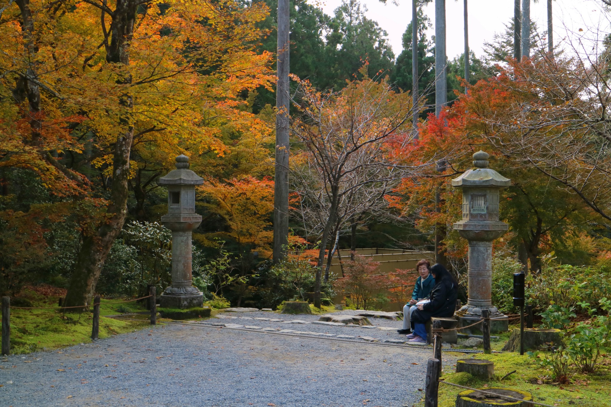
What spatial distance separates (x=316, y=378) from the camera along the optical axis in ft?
19.9

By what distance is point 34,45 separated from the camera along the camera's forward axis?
8.58 m

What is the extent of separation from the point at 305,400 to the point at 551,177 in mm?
7188

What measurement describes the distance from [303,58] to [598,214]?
17.2 m

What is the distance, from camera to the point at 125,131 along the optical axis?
29.8 ft

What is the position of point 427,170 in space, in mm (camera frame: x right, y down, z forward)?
(2937, -780, 12438)

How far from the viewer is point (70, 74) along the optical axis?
9.10 metres

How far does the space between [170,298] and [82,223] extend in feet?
8.44

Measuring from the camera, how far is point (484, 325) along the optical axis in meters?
7.22

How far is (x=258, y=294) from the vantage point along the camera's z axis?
17.7m

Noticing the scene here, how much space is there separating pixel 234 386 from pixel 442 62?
14364 millimetres

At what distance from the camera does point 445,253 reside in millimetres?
13789

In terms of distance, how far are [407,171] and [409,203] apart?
213cm

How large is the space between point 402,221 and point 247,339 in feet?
37.9

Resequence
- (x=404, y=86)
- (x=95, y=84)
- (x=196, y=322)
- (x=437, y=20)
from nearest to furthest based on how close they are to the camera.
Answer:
1. (x=95, y=84)
2. (x=196, y=322)
3. (x=437, y=20)
4. (x=404, y=86)

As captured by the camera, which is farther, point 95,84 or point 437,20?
point 437,20

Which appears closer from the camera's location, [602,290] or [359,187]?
[602,290]

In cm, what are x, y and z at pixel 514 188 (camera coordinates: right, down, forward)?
(435, -32, 1081)

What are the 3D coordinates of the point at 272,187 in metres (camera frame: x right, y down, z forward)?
(-1.07, -0.51, 16.83)

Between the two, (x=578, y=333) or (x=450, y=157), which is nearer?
(x=578, y=333)

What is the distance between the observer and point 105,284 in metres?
12.2

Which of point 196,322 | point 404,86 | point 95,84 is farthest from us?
point 404,86

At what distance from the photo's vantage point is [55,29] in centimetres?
910
